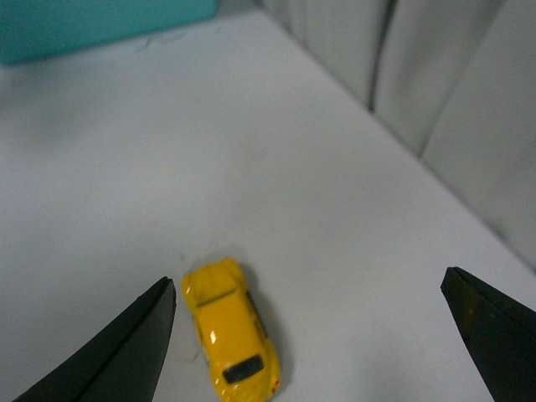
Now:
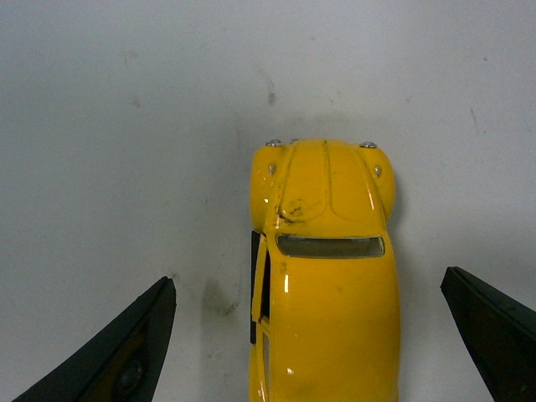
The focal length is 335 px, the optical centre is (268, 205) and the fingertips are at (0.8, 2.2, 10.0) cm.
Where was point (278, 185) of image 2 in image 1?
[192, 287]
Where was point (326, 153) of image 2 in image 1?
[207, 269]
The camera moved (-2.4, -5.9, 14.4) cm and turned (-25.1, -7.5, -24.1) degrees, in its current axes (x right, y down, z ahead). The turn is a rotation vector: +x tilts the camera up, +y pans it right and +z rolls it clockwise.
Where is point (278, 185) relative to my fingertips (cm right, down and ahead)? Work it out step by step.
In image 1: (192, 287)
Lens distortion: small
With the camera's turn undone = (192, 287) rotated by (25.1, 7.5, 24.1) degrees = (240, 113)
Parallax in y = 113 - 185 = -72 px
Pixels from centre = 113 - 205 = -92 px
Depth = (focal length * move down - pixels from centre * move ahead) / parallax = (335 * (-5.9) - (-92) * 14.4) / (-72) = (-1976.5 - (-1324.8)) / (-72) = -651.7 / (-72) = 9.1 cm
Right of the camera = (x - centre x) * depth / focal length = (278 - 268) * 9.1 / 335 = 0.3 cm
Down from the camera = (y - centre y) * depth / focal length = (185 - 205) * 9.1 / 335 = -0.5 cm
From the fingertips = (right, down, depth) - fingertips = (0.3, -0.5, 9.1) - (0.8, 2.2, 10.0) = (-0.5, -2.7, -0.9) cm
Would the fingertips close on that exact spot? no
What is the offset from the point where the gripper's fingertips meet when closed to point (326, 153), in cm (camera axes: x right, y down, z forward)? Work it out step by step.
In image 1: (207, 269)
Lens distortion: small
With the camera's turn undone = (207, 269) rotated by (25.1, 7.5, 24.1) degrees = (260, 102)
Parallax in x = 260 - 326 = -66 px
Pixels from centre = 260 - 268 = -8 px
Depth = (focal length * move right - pixels from centre * move ahead) / parallax = (335 * (-2.4) - (-8) * 14.4) / (-66) = (-804 - (-115.2)) / (-66) = -688.8 / (-66) = 10.4 cm
Right of the camera = (x - centre x) * depth / focal length = (326 - 268) * 10.4 / 335 = 1.8 cm
Down from the camera = (y - centre y) * depth / focal length = (153 - 205) * 10.4 / 335 = -1.6 cm
From the fingertips = (right, down, depth) - fingertips = (1.8, -1.6, 10.4) - (0.8, 2.2, 10.0) = (1.0, -3.8, 0.4) cm
Would the fingertips close on that exact spot? no
